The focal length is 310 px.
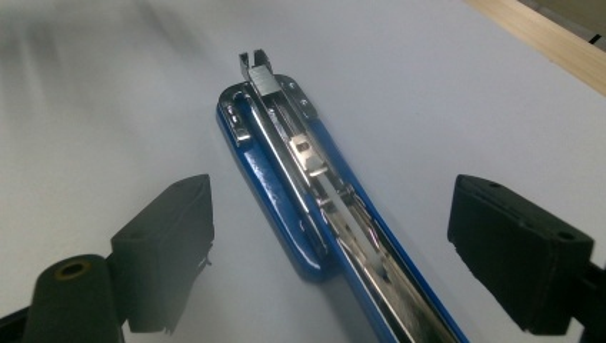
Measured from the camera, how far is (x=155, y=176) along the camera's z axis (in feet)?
0.590

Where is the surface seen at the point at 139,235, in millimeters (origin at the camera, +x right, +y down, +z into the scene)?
(-34, 13, 65)

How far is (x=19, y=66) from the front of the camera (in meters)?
0.228

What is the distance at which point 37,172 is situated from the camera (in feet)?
0.586

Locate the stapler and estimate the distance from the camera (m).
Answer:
(308,193), 0.145 m

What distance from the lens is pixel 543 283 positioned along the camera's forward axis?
0.065m

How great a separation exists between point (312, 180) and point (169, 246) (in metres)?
0.087

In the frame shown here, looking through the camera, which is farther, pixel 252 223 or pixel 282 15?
pixel 282 15

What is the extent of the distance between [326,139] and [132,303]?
0.139m

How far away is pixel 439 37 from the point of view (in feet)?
0.885

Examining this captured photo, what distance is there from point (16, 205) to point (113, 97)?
87 millimetres

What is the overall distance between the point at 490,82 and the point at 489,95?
0.016 m

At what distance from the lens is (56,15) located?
0.266 m

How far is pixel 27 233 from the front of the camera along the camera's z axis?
0.158 metres

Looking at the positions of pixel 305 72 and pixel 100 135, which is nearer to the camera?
pixel 100 135

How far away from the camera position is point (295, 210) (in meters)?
0.156

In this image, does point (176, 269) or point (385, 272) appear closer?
point (176, 269)

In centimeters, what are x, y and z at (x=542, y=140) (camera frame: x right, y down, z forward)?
(16.1, -2.0, 20.6)
